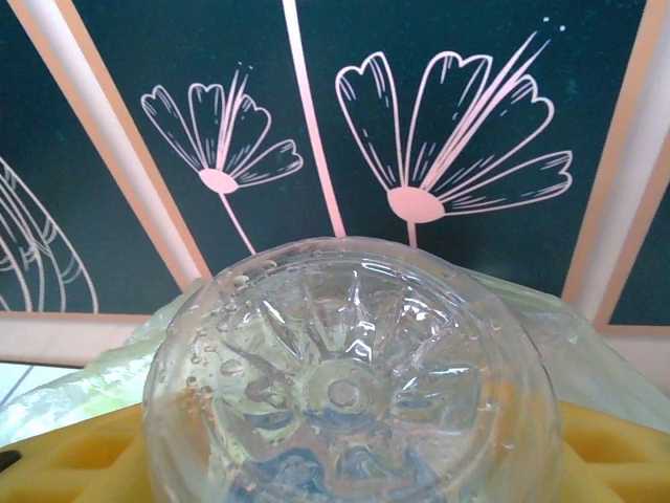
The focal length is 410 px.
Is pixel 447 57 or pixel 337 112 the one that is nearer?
pixel 447 57

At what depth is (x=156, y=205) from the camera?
1.125 feet

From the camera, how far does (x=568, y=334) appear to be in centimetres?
12.0

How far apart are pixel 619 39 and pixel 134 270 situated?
41.6 centimetres

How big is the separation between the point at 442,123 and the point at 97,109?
0.777 feet

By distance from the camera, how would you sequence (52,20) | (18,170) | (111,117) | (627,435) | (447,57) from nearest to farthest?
(627,435), (447,57), (52,20), (111,117), (18,170)

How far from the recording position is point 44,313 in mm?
493

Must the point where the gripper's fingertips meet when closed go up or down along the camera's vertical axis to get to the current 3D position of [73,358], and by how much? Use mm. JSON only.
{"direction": "down", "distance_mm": 105}

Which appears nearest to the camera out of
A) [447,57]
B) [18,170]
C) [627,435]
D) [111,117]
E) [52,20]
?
[627,435]

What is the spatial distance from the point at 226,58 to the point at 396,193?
141 millimetres

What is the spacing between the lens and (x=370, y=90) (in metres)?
0.250

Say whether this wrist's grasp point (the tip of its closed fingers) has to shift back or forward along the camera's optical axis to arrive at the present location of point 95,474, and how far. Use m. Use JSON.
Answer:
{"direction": "back", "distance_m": 0.035}

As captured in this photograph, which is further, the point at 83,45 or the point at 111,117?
the point at 111,117

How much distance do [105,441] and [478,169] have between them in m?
0.259

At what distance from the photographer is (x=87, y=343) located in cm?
52.1

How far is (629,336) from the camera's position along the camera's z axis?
1.169 ft

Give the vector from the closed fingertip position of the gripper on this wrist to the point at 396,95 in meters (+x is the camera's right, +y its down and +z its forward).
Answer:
(0.035, -0.131, 0.156)

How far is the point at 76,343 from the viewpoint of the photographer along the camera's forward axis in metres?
0.526

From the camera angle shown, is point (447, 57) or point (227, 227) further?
point (227, 227)

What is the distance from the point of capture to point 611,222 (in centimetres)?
28.3

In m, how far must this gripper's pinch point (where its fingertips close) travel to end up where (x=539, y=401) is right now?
0.040

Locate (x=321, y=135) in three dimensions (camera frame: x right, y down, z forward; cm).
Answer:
(-0.9, -8.0, 27.5)

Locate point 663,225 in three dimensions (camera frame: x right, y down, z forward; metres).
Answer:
(0.223, -0.020, 0.278)

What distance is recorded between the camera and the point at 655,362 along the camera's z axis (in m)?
0.372

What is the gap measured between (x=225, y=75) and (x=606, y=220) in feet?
0.892

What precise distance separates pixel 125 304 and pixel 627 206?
18.44 inches

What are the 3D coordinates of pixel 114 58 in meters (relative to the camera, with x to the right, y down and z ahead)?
(-0.140, -0.126, 0.261)
